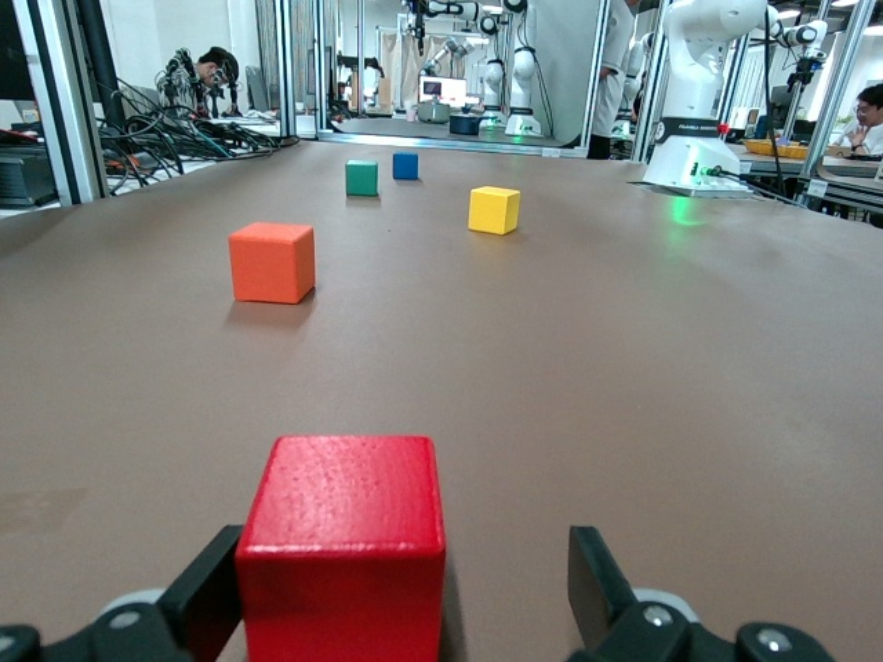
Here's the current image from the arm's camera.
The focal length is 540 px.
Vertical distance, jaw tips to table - 0.8 inches
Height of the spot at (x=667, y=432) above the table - 0.0 inches
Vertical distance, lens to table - 5.6 inches
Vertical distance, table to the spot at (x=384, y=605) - 1.1 inches
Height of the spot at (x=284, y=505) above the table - 1.8 inches
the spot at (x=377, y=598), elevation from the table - 1.2 inches
